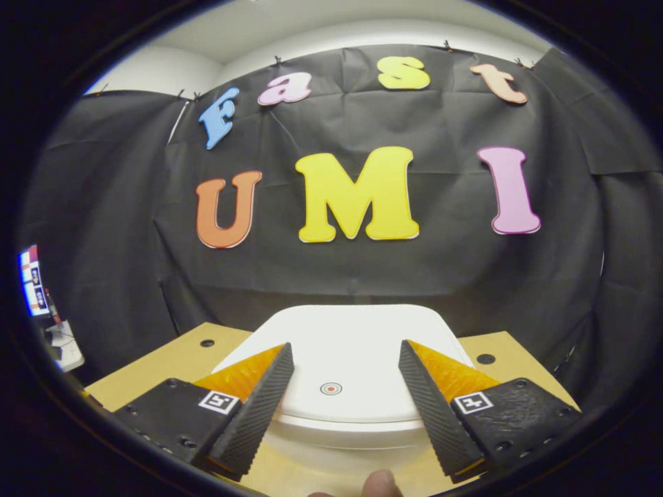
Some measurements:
* **point (325, 211) depth (from camera):** 65 cm
* **point (407, 168) depth (from camera):** 57 cm
* **point (230, 163) depth (from camera):** 74 cm
* **point (248, 315) depth (from camera):** 76 cm
